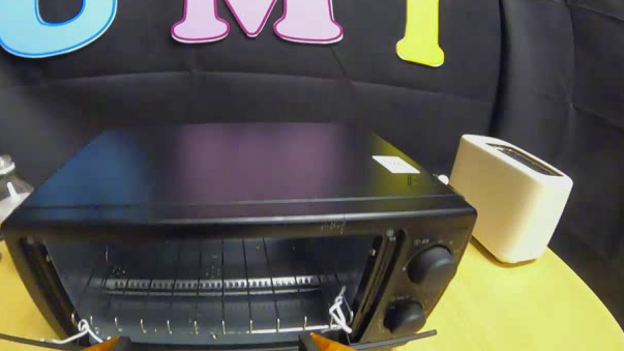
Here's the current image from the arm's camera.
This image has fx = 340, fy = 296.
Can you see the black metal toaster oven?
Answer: Yes
